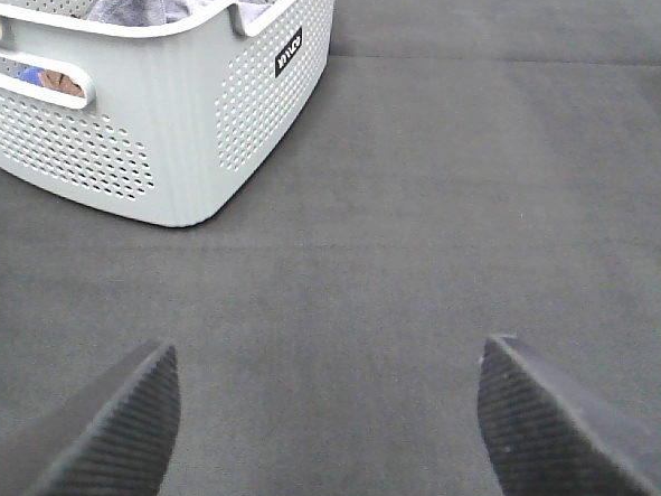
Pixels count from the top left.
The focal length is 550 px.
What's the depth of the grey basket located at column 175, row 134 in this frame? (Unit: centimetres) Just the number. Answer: 39.6
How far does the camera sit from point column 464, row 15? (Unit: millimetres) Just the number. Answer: 791
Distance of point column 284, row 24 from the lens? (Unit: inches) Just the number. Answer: 18.2
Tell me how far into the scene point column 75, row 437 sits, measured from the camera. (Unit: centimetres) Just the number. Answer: 7.9
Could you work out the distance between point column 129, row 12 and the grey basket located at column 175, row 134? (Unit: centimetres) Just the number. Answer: 19.8
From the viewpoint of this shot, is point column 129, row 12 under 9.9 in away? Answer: No
